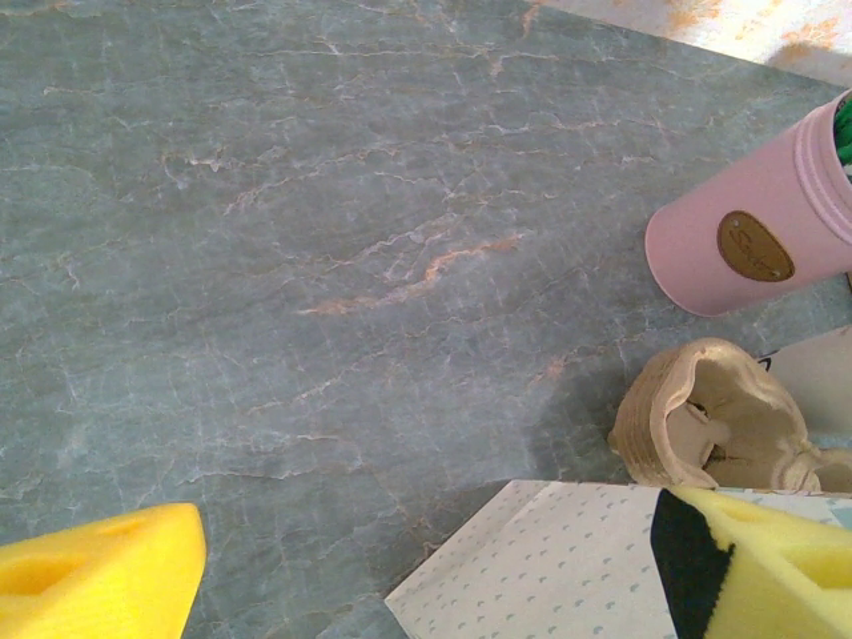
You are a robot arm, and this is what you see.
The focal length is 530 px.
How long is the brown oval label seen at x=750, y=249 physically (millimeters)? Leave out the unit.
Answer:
56
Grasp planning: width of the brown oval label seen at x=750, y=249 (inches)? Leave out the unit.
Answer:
1.4
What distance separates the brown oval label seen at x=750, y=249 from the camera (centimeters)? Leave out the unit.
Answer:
35.1
